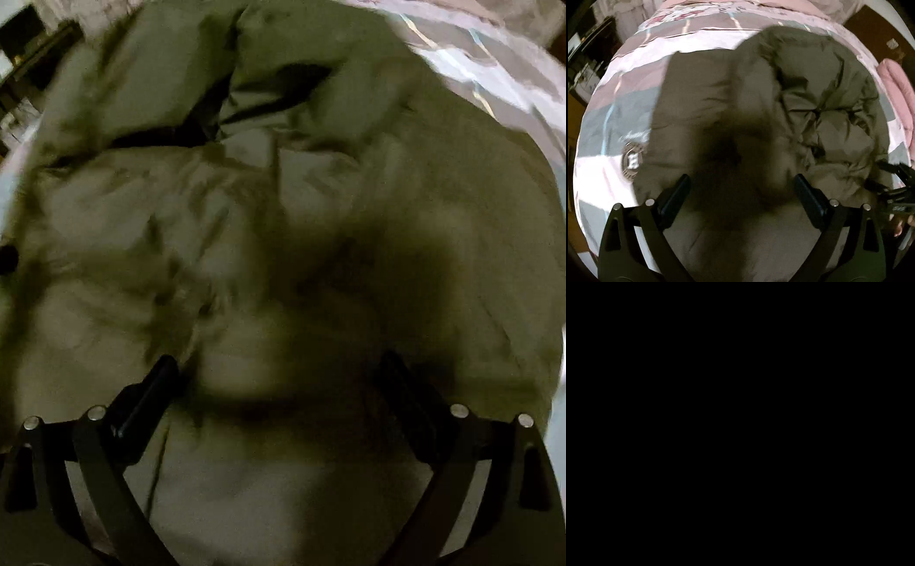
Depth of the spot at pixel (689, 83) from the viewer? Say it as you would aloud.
twenty-one centimetres

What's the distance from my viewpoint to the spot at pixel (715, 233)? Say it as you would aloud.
fourteen centimetres

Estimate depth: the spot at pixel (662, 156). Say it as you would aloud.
seventeen centimetres

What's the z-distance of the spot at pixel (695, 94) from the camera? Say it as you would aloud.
twenty-one centimetres

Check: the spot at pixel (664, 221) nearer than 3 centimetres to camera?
no

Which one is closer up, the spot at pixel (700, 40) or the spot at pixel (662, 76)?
the spot at pixel (662, 76)

